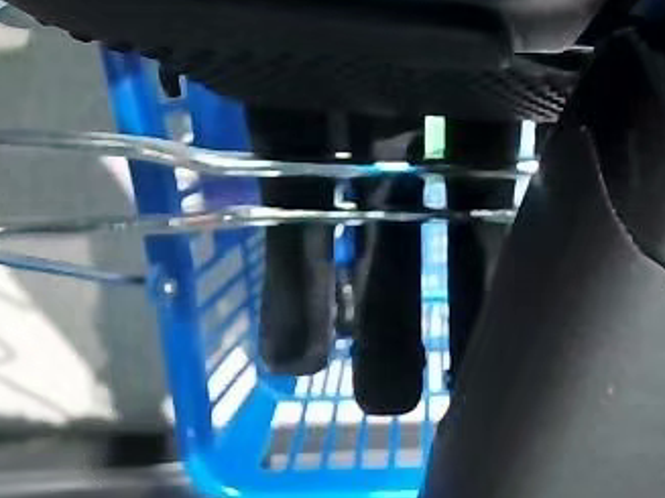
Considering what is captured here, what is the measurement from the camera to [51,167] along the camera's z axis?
0.62m

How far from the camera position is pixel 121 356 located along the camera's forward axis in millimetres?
675

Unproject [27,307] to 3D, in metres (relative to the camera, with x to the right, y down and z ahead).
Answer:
(-0.269, 0.055, 0.656)

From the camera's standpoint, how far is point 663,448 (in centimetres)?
6.0

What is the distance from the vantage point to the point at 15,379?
0.67 metres

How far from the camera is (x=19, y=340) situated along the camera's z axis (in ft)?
2.17

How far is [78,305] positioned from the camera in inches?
25.96

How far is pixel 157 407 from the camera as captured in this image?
69.1 centimetres

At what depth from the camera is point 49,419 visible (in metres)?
0.68
